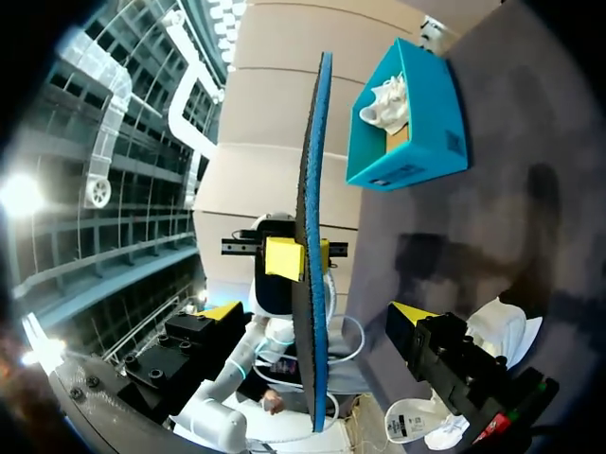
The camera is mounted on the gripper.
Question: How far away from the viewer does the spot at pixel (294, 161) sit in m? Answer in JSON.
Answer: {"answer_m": 1.69}

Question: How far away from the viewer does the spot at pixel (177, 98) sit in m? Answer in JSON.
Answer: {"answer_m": 3.12}

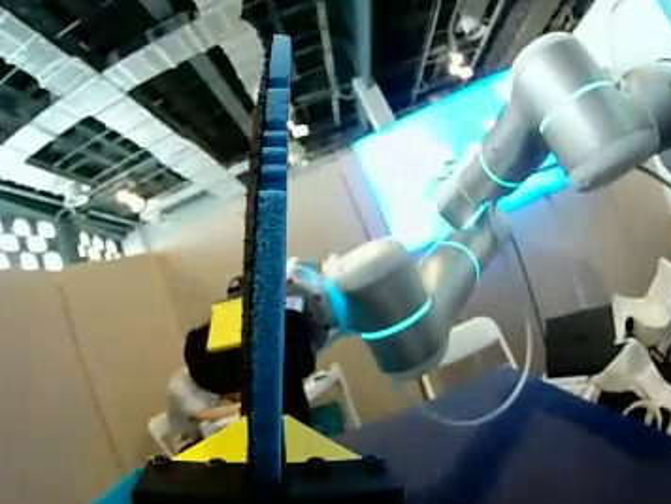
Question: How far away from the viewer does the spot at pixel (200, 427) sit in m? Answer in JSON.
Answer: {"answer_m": 1.84}

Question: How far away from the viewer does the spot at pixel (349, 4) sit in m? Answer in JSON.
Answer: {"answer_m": 4.86}

